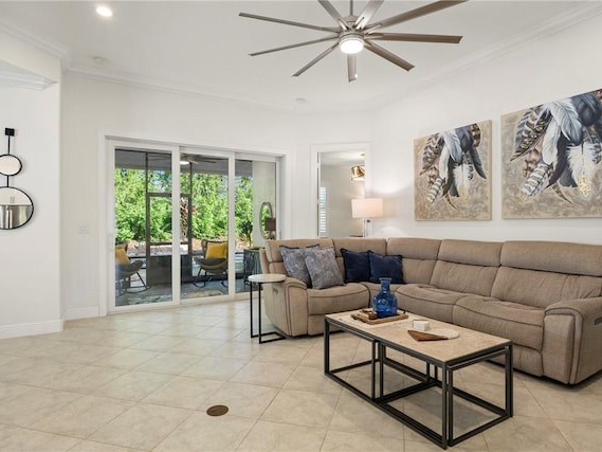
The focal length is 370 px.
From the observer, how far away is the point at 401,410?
229cm

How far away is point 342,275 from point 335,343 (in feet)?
3.34

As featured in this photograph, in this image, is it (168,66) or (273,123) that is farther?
(273,123)

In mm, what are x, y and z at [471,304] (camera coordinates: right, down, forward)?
(1460, 671, 3141)

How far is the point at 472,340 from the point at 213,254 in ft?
13.2

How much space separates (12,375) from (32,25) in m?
3.11

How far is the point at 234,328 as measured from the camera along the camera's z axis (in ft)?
13.3

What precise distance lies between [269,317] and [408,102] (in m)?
3.46

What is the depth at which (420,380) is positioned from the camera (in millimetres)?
2625

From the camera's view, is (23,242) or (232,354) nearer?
(232,354)

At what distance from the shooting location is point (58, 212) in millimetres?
4041

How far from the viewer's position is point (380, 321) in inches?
102

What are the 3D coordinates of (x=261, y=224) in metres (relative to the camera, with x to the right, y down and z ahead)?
(-0.62, -0.02, 5.88)

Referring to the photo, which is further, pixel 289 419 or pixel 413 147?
pixel 413 147

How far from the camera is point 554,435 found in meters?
1.99

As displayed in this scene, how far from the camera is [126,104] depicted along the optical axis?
4768mm

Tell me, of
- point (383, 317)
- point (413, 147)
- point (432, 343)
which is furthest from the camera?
point (413, 147)

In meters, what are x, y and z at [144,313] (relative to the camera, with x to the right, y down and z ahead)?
(-2.01, 1.13, 4.78)

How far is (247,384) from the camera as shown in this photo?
2.67 metres

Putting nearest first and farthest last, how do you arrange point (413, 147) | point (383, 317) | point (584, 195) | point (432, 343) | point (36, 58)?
point (432, 343), point (383, 317), point (584, 195), point (36, 58), point (413, 147)

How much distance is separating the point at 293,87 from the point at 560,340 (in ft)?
13.6

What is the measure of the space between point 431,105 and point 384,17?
5.74 ft

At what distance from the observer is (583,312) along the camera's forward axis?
8.11 feet
